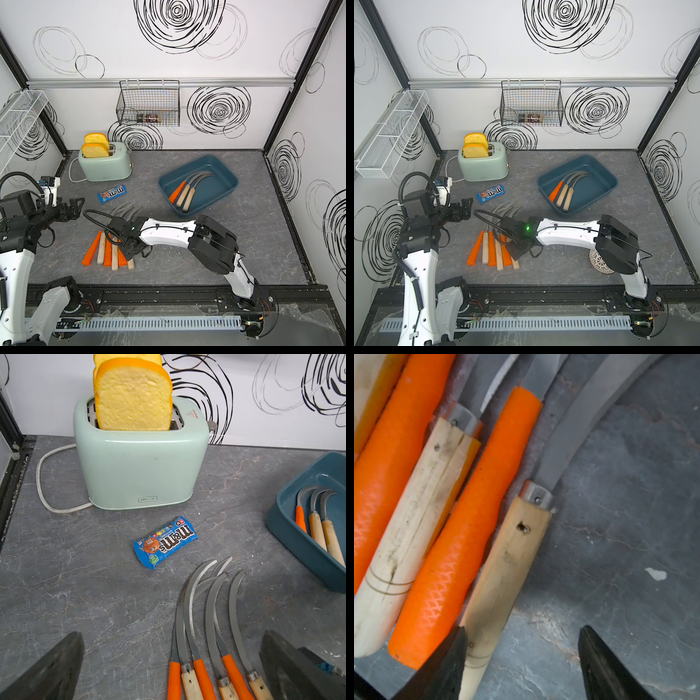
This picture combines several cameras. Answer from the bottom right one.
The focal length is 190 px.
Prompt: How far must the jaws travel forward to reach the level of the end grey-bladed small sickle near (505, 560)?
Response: 1.1 centimetres along the approach axis.

